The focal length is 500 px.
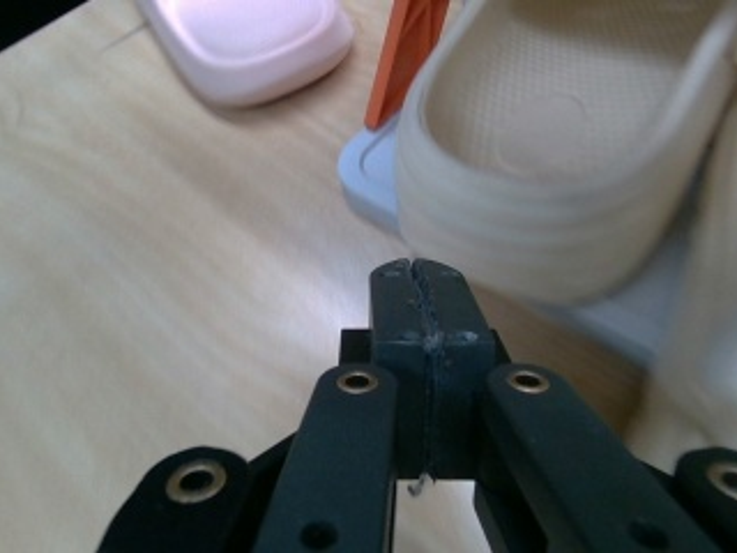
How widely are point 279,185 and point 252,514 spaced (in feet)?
0.600

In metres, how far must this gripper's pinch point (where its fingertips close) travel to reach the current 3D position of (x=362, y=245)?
0.089

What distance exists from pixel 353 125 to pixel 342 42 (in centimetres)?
4.8

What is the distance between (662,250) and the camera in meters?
0.163

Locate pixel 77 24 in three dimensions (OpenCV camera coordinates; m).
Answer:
(-0.200, -0.173, 0.342)

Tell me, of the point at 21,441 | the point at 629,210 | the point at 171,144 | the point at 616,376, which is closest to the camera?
the point at 629,210

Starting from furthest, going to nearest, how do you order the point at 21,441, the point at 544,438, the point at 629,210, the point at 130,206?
the point at 130,206 → the point at 21,441 → the point at 629,210 → the point at 544,438

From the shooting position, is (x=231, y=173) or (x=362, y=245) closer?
(x=362, y=245)

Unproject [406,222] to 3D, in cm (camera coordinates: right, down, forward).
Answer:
(1.2, -1.7, 15.7)

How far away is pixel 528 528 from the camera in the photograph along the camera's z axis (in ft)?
0.214

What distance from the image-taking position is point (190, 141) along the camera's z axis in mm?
252

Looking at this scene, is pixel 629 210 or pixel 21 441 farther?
pixel 21 441

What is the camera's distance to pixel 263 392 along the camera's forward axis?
0.562ft

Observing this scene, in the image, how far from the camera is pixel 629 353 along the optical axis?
0.506 feet

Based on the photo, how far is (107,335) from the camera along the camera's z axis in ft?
0.639

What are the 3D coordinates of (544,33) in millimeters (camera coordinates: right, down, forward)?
(61, -84, 171)

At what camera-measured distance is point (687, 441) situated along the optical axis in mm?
139

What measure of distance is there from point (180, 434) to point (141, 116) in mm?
184

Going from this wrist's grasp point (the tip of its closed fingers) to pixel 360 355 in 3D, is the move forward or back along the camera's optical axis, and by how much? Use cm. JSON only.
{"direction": "back", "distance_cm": 2.5}

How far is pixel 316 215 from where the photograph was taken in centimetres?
21.1

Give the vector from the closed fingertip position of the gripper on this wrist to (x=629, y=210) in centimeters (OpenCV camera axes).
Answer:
(5.8, -2.3, 1.7)

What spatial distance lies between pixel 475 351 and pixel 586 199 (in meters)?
0.066

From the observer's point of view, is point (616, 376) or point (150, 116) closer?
point (616, 376)

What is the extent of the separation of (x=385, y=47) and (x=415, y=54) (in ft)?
0.048

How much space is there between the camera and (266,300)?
0.192m

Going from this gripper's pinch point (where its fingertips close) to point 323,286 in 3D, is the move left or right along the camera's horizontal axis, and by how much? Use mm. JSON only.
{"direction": "left", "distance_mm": 27}
